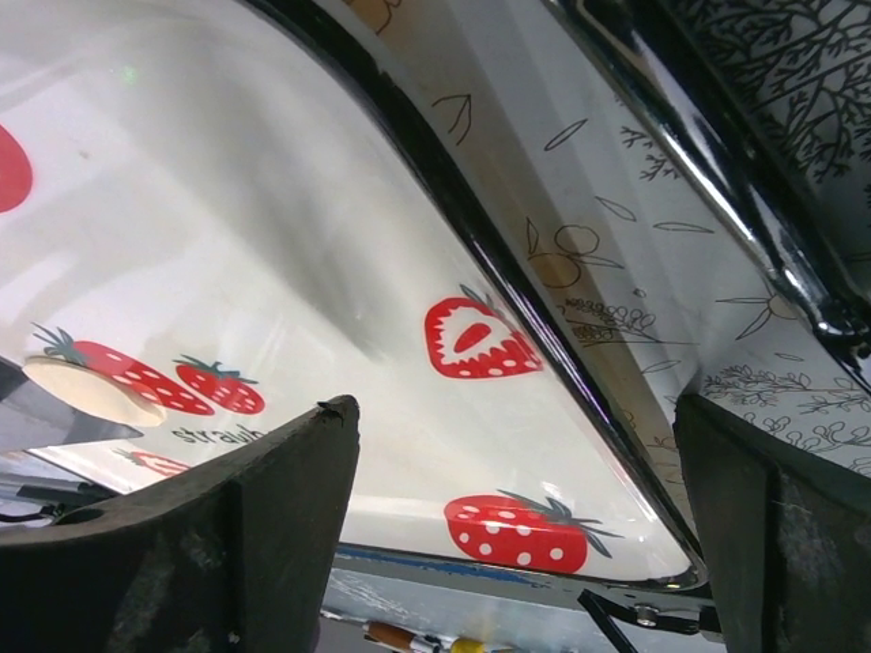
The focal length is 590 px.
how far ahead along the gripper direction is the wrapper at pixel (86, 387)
about 5.5 centimetres
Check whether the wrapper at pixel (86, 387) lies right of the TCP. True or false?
false
